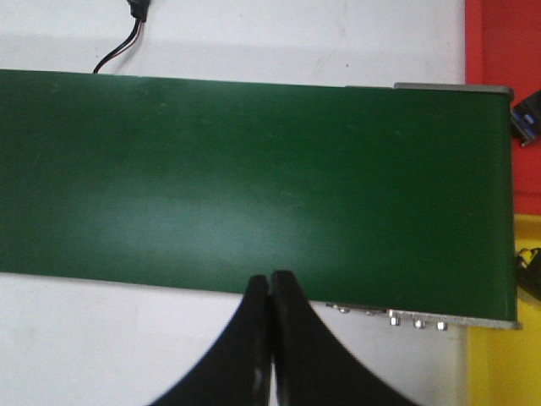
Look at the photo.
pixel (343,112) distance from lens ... 284 mm
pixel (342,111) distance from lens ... 284 mm
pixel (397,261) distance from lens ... 260 mm
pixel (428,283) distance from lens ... 255 mm
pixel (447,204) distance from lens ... 265 mm
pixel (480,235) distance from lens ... 259 mm
